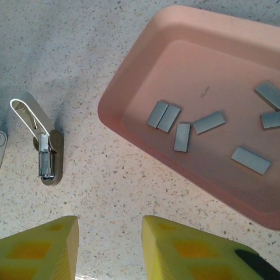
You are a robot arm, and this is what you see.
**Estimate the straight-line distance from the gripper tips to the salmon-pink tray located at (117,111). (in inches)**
6.6

